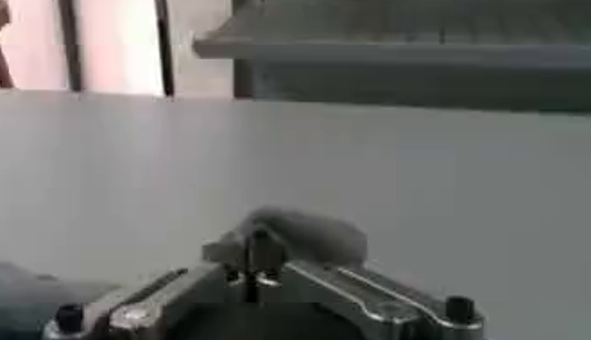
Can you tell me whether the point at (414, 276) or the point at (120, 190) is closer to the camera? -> The point at (414, 276).
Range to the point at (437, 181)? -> About 0.436 m.
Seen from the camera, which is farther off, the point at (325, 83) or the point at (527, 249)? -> The point at (325, 83).
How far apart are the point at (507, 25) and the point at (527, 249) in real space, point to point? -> About 0.920 m.
